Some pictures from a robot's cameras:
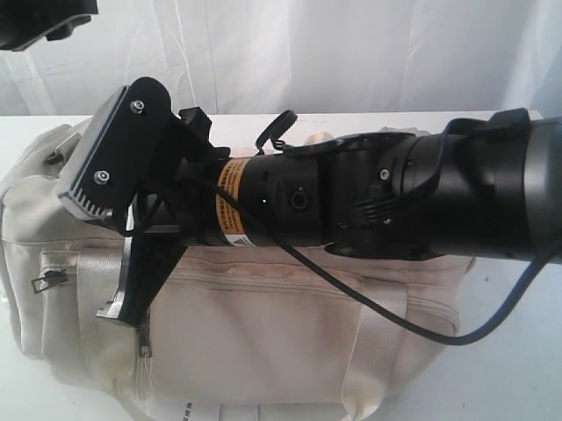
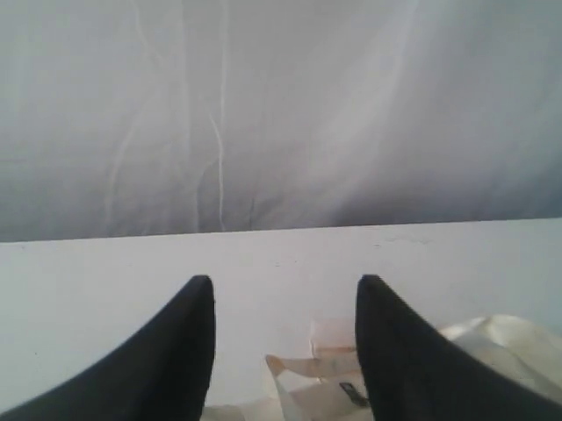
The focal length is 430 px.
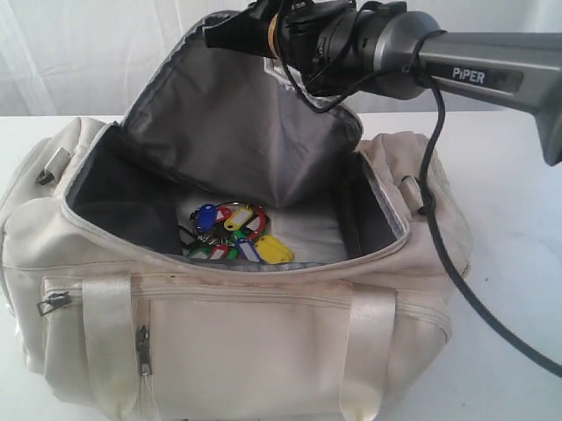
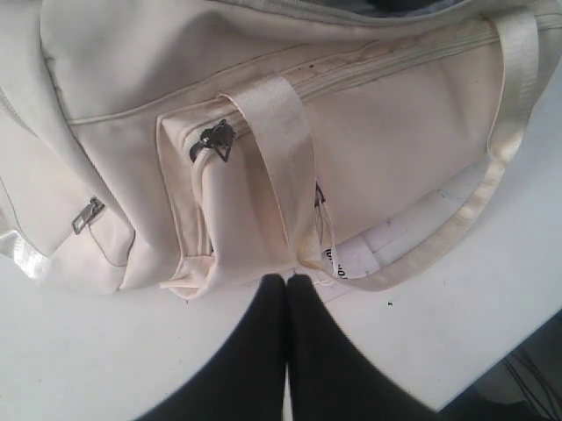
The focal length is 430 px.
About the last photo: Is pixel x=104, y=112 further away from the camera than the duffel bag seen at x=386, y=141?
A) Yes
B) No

B) No

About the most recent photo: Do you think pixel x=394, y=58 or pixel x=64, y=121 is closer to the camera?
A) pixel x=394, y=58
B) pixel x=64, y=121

B) pixel x=64, y=121

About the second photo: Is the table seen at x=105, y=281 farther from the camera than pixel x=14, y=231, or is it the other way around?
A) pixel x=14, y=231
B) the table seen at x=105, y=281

A) pixel x=14, y=231

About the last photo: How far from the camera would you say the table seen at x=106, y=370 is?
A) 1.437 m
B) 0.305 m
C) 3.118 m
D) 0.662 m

B) 0.305 m

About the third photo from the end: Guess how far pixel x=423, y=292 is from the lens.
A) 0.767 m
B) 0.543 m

B) 0.543 m

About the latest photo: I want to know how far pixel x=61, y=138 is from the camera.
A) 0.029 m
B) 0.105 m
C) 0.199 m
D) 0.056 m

C) 0.199 m

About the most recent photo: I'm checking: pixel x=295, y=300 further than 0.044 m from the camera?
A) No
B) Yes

B) Yes

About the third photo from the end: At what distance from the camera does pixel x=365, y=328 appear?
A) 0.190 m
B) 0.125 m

B) 0.125 m

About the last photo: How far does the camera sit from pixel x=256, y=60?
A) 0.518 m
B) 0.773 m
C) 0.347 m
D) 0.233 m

D) 0.233 m

